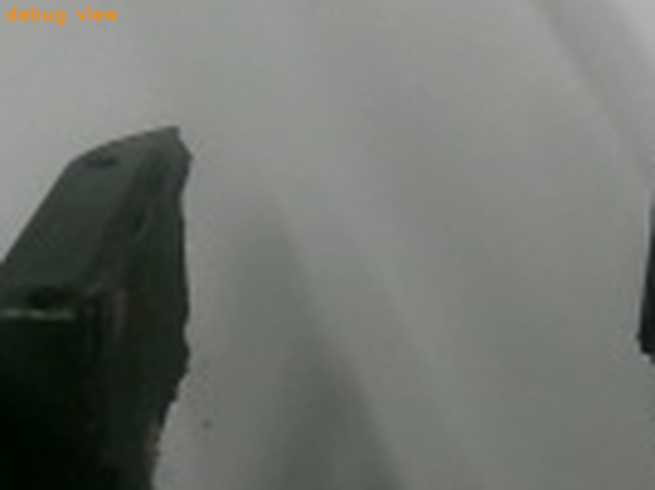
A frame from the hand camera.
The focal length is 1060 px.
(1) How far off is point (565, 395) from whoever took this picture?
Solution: Somewhere near 14.3 cm.
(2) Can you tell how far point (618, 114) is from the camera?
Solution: The depth is 16.0 cm.
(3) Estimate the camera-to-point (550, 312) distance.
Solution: Maybe 14.7 cm.
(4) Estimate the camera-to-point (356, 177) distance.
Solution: Roughly 15.3 cm.
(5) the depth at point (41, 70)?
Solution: I'd say 15.7 cm.
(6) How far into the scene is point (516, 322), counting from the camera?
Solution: The camera is 14.7 cm from point (516, 322).
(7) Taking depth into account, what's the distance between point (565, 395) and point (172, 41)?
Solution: They're about 7.8 cm apart.
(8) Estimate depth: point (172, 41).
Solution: Roughly 16.0 cm from the viewpoint.
